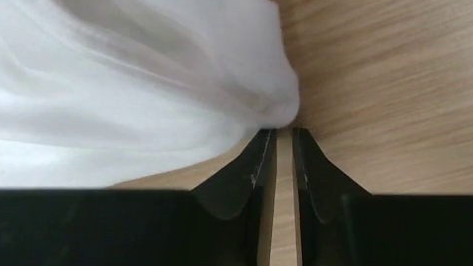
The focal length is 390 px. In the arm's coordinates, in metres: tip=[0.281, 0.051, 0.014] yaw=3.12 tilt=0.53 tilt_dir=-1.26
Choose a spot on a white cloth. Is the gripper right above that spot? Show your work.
White cloth: pixel (126, 63)
Where the gripper would land: (284, 132)
Error right in the image ≈ -0.057 m
Error up in the image ≈ 0.028 m
Image right, in the arm's axes = (cos(yaw), sin(yaw)) = (cos(3.12), sin(3.12)) = (-1.000, 0.022)
Image up, in the arm's axes = (-sin(yaw), cos(yaw)) = (-0.022, -1.000)
Move = error right · image right + error up · image up = -0.057 · (-1.000, 0.022) + 0.028 · (-0.022, -1.000) = (0.056, -0.029) m
Goal = tip + move = (0.281, 0.051) + (0.056, -0.029) = (0.337, 0.022) m
Distance to move = √(0.056² + (-0.029)²) = 0.063 m
Lined up (within 0.02 m)? 0.063 ≥ 0.02, so no
